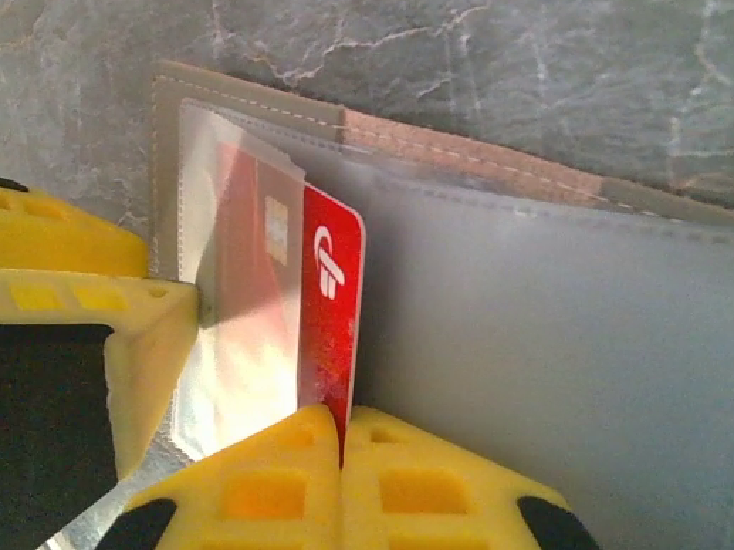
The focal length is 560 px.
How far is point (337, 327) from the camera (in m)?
0.088
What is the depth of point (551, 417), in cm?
8.2
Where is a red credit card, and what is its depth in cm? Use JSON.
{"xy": [332, 225], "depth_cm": 8.8}
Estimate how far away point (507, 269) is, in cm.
8.5
